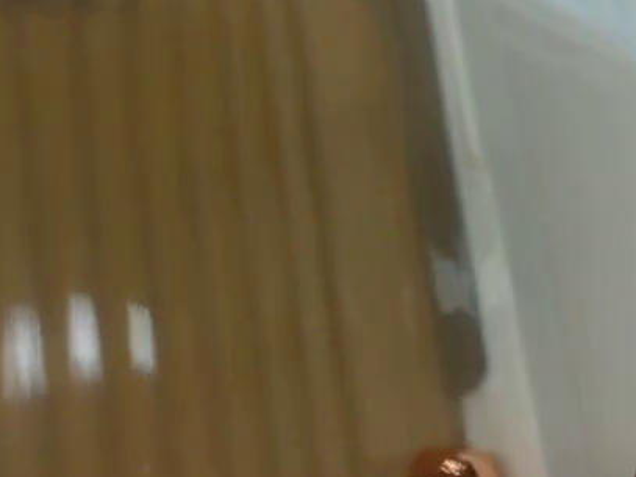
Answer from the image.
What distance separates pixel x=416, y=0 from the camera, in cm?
~19.0 cm.
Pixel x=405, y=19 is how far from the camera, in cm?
~19.3 cm.
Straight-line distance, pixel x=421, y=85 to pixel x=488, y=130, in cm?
~1.6 cm.
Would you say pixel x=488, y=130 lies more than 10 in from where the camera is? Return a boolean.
False
